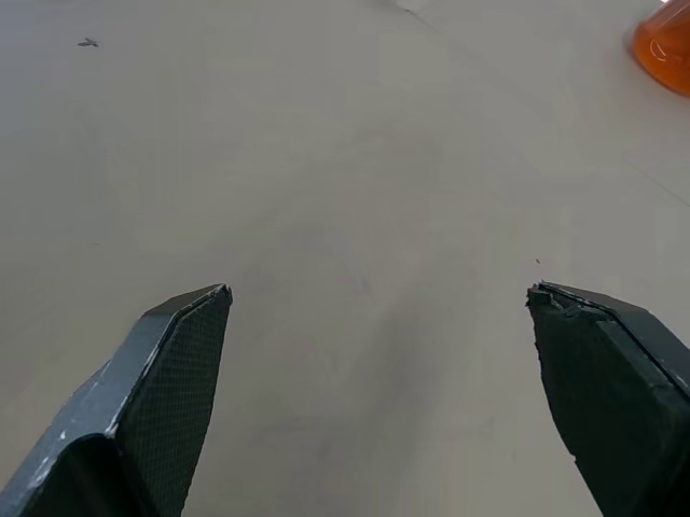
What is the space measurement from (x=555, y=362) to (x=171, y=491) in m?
0.075

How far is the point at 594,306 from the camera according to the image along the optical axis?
0.254ft

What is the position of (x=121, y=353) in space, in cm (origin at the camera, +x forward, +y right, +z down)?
(6.6, -3.4, 1.5)

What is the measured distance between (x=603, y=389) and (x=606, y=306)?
0.015 m

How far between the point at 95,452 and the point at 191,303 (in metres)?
0.032

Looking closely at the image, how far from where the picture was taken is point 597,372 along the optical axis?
72mm

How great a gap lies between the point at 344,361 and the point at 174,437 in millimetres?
96

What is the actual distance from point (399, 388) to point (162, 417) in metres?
0.109

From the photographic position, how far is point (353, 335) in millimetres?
168

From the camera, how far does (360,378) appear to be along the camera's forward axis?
157 mm

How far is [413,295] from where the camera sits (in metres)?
0.185

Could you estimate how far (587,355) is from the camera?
0.075 m

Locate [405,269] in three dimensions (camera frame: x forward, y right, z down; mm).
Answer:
(193, 30, 5)

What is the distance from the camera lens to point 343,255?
0.619 feet

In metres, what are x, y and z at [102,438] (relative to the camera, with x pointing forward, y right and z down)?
(0.055, -0.031, 0.024)

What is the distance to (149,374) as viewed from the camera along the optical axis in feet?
0.205

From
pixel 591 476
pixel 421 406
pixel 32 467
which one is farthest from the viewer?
pixel 421 406

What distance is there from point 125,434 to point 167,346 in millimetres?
15

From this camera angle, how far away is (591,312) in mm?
76

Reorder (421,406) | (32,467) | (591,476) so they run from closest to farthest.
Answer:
(32,467), (591,476), (421,406)

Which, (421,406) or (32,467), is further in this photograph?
(421,406)

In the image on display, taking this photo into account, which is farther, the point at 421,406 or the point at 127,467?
the point at 421,406
